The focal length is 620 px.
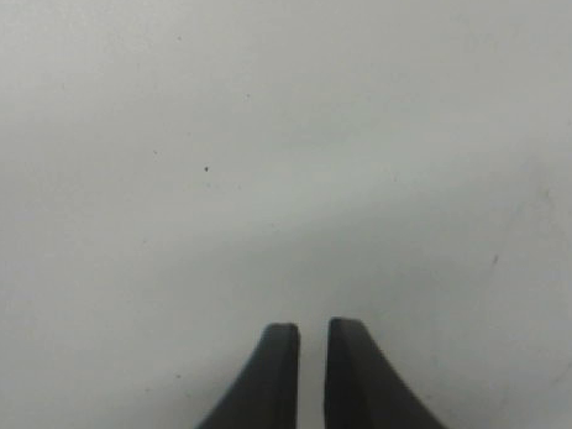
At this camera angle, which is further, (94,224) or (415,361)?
(415,361)

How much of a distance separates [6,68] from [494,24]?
17.7 cm

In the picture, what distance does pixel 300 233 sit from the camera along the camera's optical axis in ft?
0.77

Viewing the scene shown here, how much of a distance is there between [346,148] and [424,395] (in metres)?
0.10

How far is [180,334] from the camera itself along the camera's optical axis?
0.23 metres

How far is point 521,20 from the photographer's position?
0.770 feet

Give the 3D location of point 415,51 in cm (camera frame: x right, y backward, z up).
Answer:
(4.9, -23.1, 6.2)

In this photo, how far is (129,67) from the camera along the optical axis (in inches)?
8.66

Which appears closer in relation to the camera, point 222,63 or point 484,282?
point 222,63

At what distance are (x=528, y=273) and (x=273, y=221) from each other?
0.11m

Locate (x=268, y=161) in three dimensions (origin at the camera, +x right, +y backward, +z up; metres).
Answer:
(-0.006, -0.230, 0.020)

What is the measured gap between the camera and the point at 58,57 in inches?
8.54

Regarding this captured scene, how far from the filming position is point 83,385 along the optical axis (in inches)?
9.18

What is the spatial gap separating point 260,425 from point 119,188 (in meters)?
0.16

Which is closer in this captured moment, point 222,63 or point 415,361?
point 222,63

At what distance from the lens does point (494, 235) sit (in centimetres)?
24.5

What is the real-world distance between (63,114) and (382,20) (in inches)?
4.70

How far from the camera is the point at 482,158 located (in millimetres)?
240

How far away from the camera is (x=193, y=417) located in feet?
0.79

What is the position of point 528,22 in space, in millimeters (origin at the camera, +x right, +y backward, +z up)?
(93, -235, 74)
